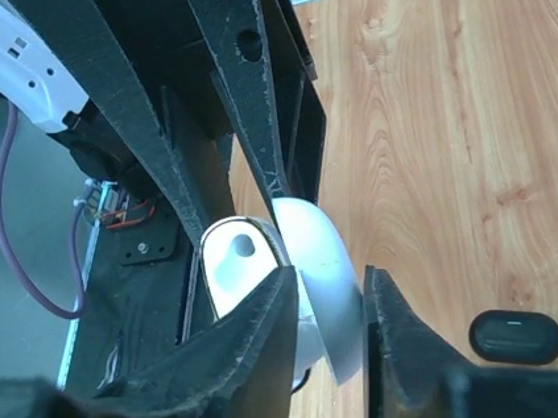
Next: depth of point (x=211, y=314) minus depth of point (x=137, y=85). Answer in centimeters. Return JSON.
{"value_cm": 36.9}
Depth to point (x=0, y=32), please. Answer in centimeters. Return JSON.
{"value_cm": 47.3}
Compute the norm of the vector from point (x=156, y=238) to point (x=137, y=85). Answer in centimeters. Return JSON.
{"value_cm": 44.3}
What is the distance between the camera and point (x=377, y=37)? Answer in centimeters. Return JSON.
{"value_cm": 62.5}
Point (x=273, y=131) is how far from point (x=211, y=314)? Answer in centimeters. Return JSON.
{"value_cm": 39.6}
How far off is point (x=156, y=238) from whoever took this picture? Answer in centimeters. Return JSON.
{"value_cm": 60.5}
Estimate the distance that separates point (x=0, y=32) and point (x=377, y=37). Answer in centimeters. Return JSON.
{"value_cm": 36.6}
